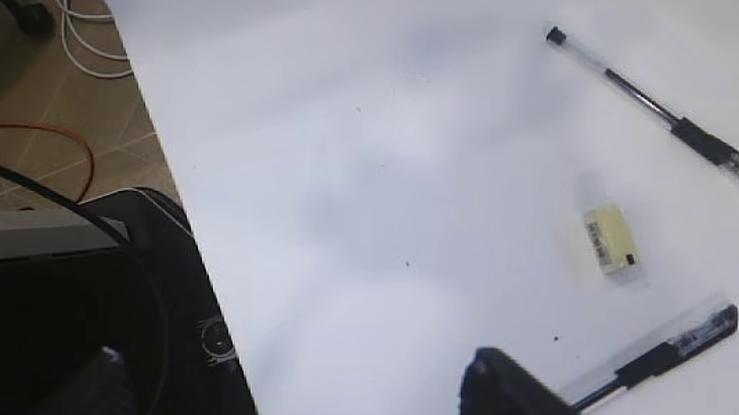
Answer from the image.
Which way is the eraser from the fingertips, left or right, and how far? (Unit: cm) Roughly is fine. Answer in a sentence.

To line the gripper up with the eraser, it needs to move 16 centimetres right.

How far should I advance the hand so its fingertips are level with the eraser? (Unit: cm) Roughly is fine. Answer in a sentence.

Ignoring sideways offset, the eraser is ahead of the fingertips along the approach axis by 20 centimetres.

